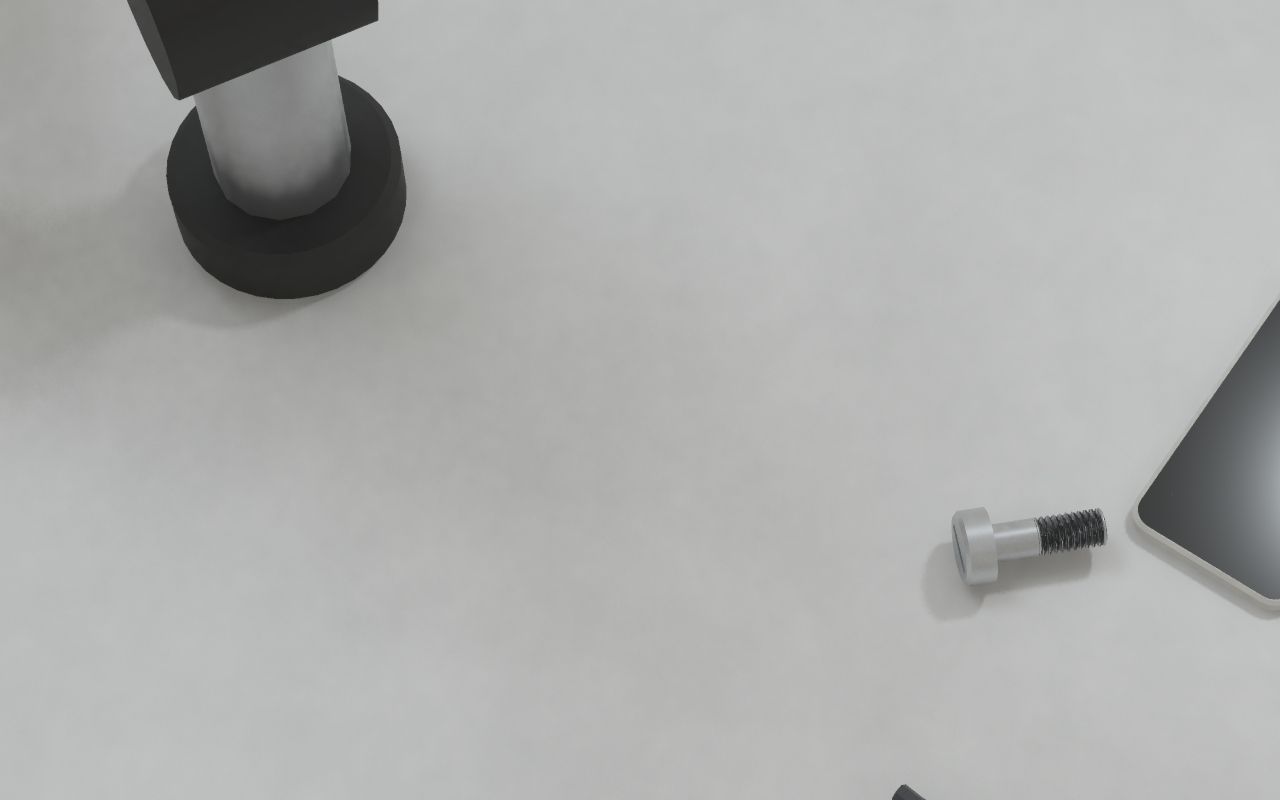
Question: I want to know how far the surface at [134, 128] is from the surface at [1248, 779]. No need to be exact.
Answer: 2 ft

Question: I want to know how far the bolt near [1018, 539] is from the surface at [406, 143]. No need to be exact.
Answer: 1 ft

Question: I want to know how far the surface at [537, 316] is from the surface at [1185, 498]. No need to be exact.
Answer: 1 ft

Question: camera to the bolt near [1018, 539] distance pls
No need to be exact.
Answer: 4 ft

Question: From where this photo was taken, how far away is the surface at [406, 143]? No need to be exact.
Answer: 4 ft

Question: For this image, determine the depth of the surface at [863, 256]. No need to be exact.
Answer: 4 ft

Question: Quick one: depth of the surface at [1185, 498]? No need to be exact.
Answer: 4 ft

